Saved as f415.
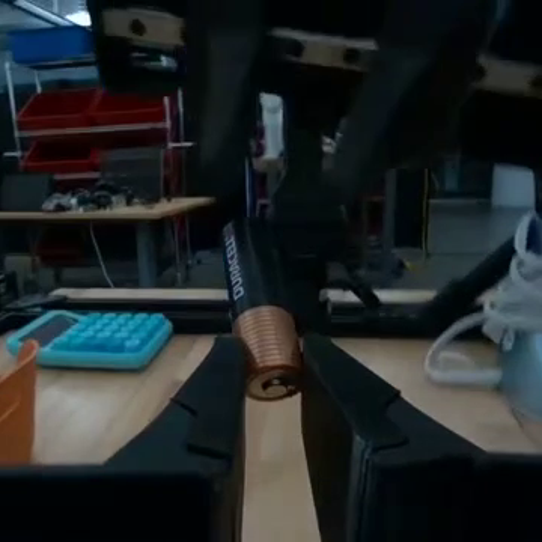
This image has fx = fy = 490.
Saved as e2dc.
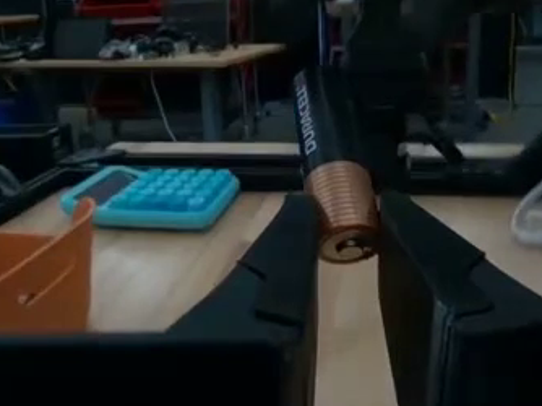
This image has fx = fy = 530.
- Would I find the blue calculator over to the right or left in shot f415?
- left
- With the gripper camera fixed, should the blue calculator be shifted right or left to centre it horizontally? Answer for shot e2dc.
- right
